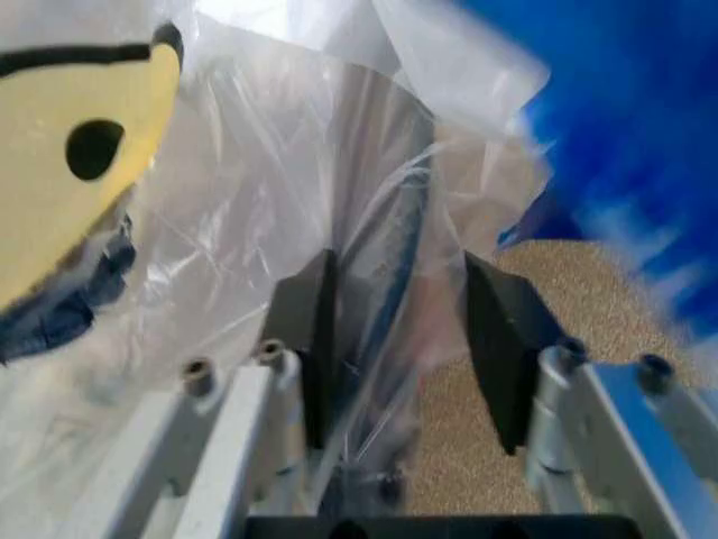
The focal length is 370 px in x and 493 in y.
Along the viewing direction, how far away is the spot at pixel (449,459)? Measure in cm.
30.4
What is the distance between the spot at pixel (585,331) and the spot at pixel (497,487), measured point to point? Measure in cm.
13.0
Need depth of the spot at pixel (615,352) from the camera. Measure in cm.
31.0
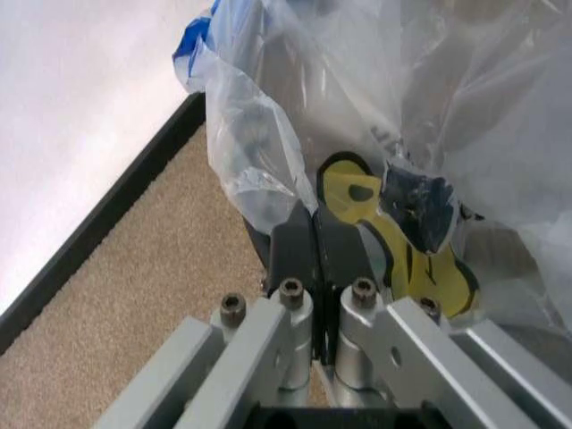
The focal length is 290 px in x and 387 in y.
Along the viewing direction, how far away is the spot at pixel (16,315)? Measure in cm.
50.7
What is the distance between the spot at pixel (191,236) and the spot at pixel (16,315), measured point to point? Measure in cm.
34.0
Need depth of the spot at pixel (239,248) from the camera. Measure in cm.
44.1
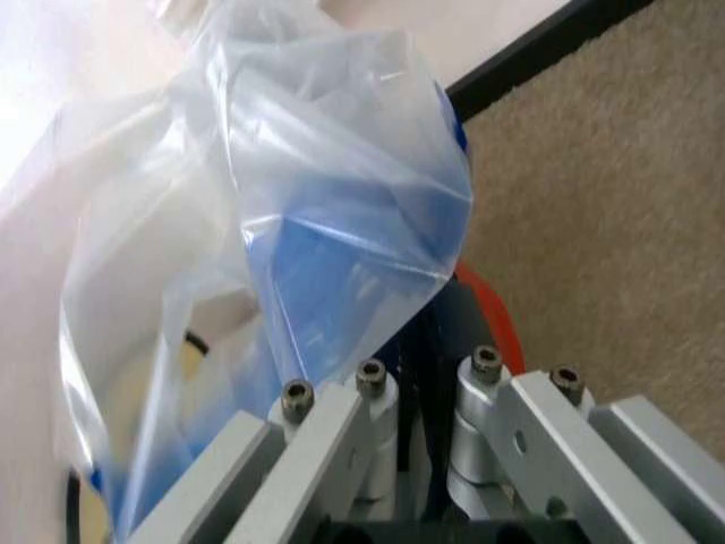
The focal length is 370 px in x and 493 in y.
Along the viewing direction, how far away is the spot at pixel (580,180)? Measure in cm.
38.6
What is the distance between the spot at pixel (333,467) and the spot at pixel (580,180), measured point to point? Measure in cm.
41.0
Need depth of the spot at pixel (600,23) from the camera. Measure in cm.
39.1
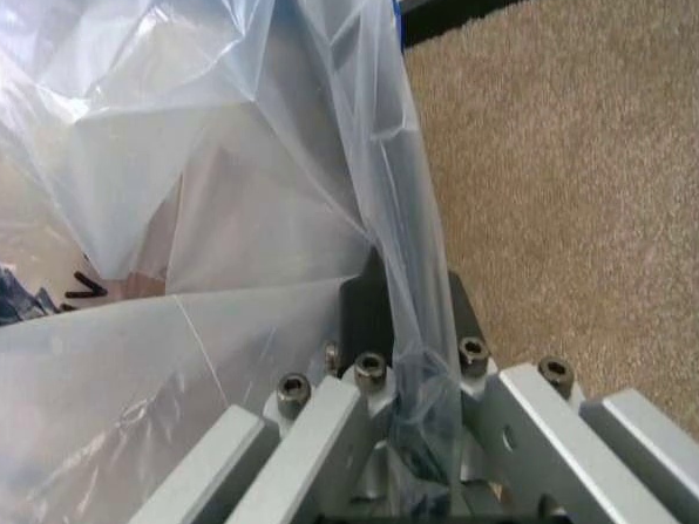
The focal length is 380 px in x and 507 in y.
Along the viewing direction, how far away is the spot at pixel (480,244)? Measure in cm.
36.5
What is the distance between the spot at pixel (652,149) and the spot at pixel (510,213), measured point to point? Measure in cm.
11.7
Need depth of the spot at pixel (652,149) from the camera. Measure in cm.
31.7
